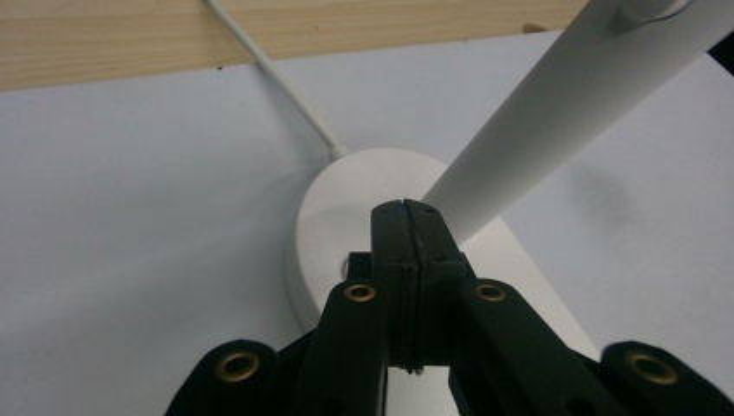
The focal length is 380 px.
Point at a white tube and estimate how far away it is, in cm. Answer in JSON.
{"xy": [620, 51], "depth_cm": 6.7}
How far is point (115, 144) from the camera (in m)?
0.166
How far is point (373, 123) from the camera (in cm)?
22.3
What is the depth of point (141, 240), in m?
0.150
